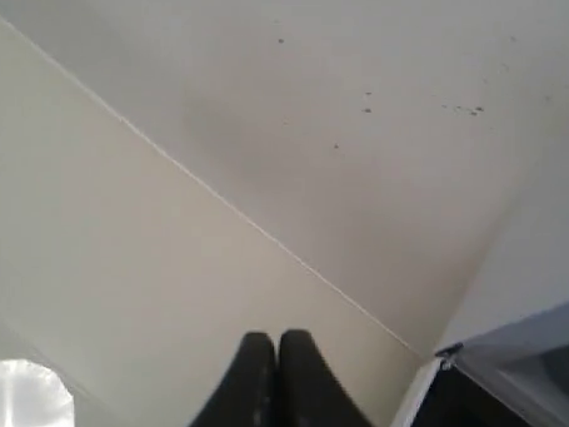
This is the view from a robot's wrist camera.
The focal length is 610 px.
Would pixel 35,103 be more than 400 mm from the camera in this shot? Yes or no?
yes
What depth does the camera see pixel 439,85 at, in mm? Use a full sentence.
Relative to the camera, pixel 439,85 sits at a depth of 661 mm.
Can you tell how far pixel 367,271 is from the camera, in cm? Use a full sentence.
Pixel 367,271 lies at roughly 99.3 cm from the camera.
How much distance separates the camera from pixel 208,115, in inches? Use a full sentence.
Looking through the camera, pixel 208,115 is about 37.5 in away.
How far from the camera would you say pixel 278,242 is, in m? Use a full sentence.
Seen from the camera, pixel 278,242 lies at a depth of 1.076 m.
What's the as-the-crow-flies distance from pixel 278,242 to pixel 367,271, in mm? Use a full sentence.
The Euclidean distance from pixel 278,242 to pixel 367,271 measures 172 mm.
